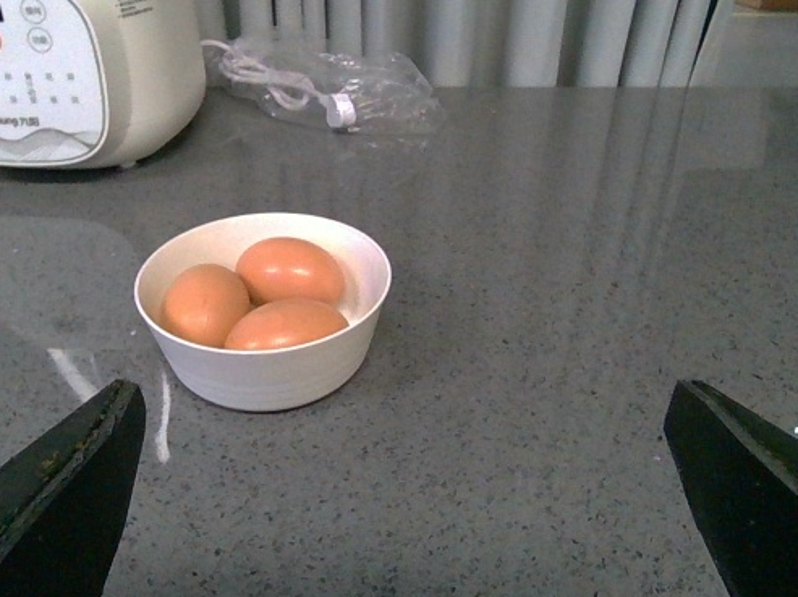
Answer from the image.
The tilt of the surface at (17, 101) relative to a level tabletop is 89°.
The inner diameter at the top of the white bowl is 10.9 cm.
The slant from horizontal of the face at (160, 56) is 89°.
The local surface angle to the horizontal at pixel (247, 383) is 73°.
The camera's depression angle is 35°.
